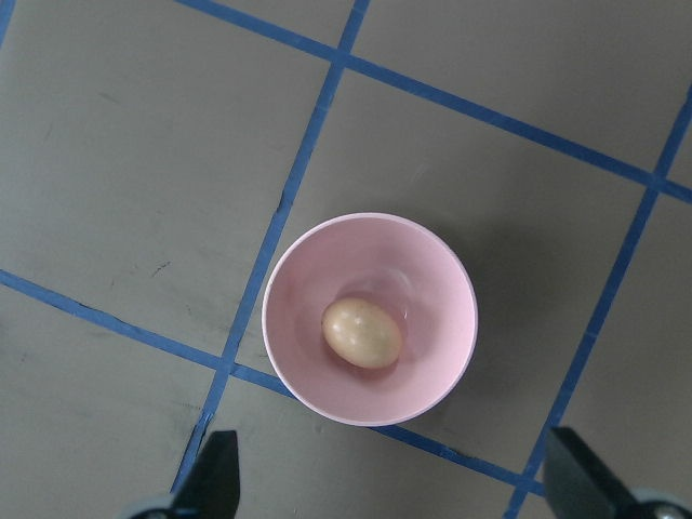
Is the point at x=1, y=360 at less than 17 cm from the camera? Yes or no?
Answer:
No.
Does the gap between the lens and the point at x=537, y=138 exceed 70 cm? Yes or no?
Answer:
No.
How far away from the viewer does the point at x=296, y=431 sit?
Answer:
About 37.7 cm.
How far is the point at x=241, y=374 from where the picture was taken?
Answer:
About 37.5 cm.
